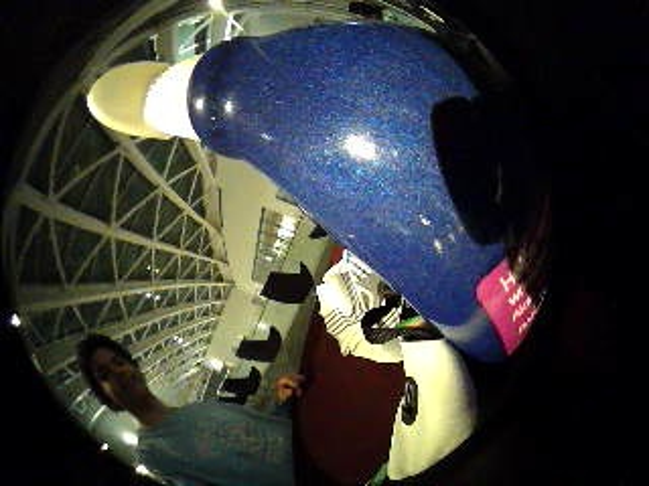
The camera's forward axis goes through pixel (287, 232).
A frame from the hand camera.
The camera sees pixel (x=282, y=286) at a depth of 224.4cm.
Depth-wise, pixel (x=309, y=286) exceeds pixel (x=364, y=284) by 216.7cm.
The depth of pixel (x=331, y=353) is 28.9cm.
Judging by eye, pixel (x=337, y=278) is 24.6cm from the camera.
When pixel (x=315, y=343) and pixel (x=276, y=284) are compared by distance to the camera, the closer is pixel (x=315, y=343).
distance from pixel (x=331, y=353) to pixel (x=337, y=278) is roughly 20.1cm
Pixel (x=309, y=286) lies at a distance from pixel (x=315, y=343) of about 210.0cm.
